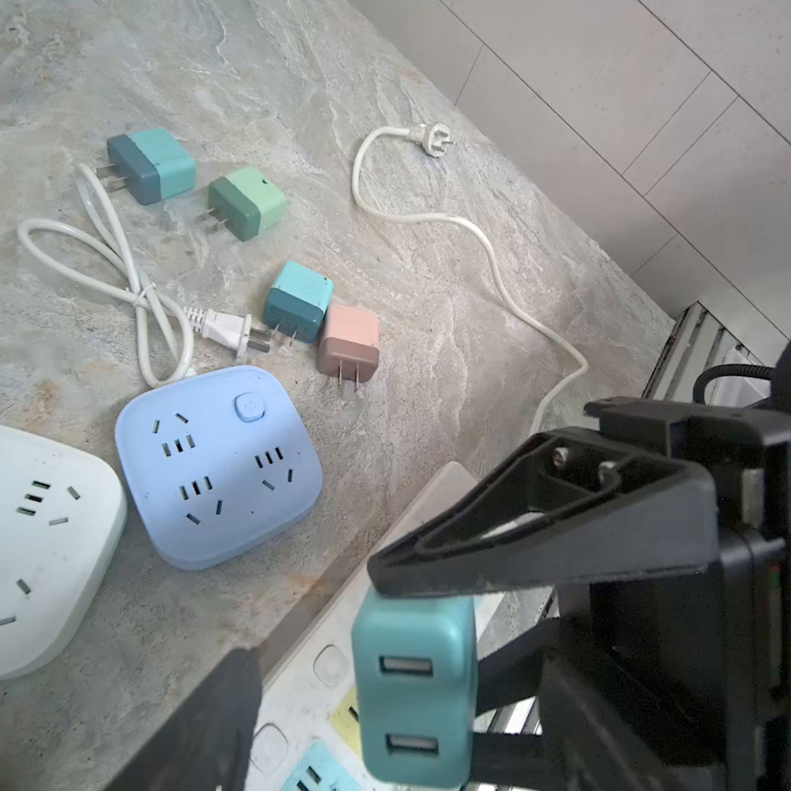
- Would lifting the blue cube socket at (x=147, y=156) straight up in the picture leave it on the right side of the image?
= no
- If the blue cube socket were pushed a little toward the right edge of the frame, would it get farther from the centre?
= no
- Considering only the blue cube socket and the teal plug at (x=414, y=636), is the teal plug in the background or the foreground?
= the foreground
